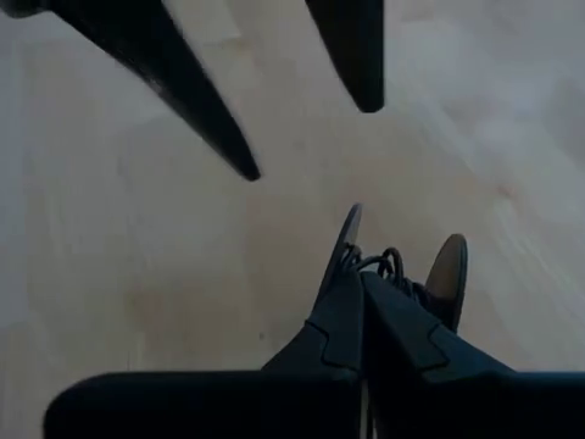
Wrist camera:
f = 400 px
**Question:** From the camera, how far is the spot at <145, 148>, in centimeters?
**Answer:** Approximately 20.7 cm.

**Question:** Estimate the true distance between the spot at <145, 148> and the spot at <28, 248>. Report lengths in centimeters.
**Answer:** About 6.8 cm.

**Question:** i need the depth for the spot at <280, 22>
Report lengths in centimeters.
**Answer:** 25.7 cm, roughly.

